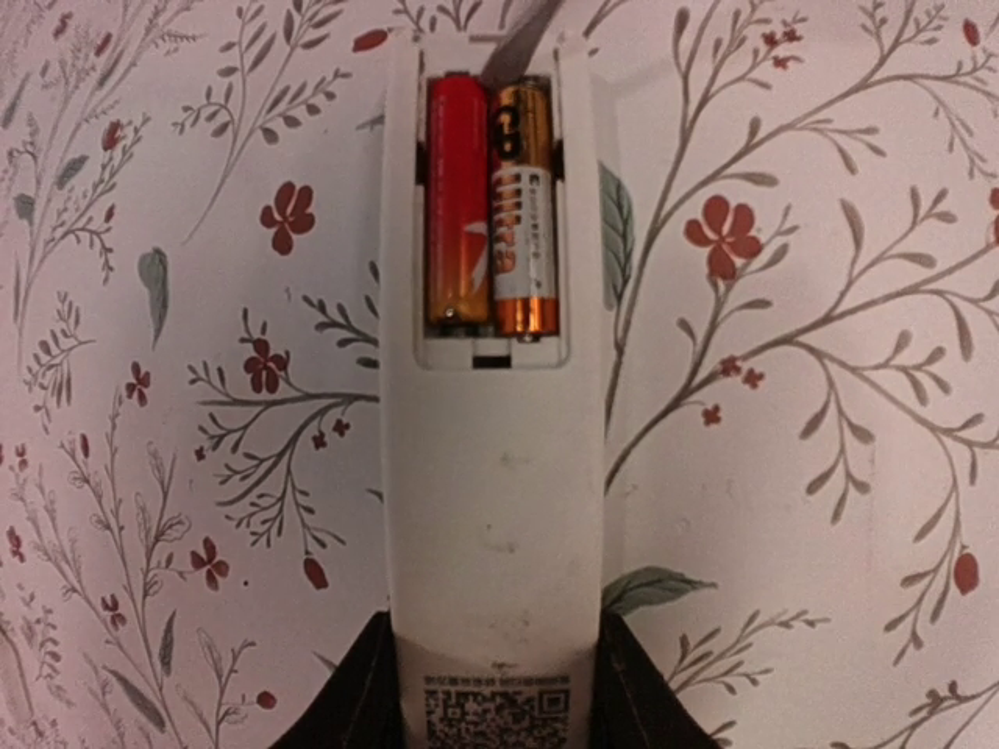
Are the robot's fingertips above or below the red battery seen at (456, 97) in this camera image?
In the camera image, the robot's fingertips are below the red battery seen at (456, 97).
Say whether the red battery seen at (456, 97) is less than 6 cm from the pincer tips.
no
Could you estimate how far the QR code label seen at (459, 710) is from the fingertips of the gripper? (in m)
About 0.031 m from the QR code label seen at (459, 710).
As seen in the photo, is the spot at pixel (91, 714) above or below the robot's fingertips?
The spot at pixel (91, 714) appears below the robot's fingertips in the photo.
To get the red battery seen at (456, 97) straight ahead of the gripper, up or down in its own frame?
For pointing at the red battery seen at (456, 97), the required vertical shift in the gripper's frame is up.
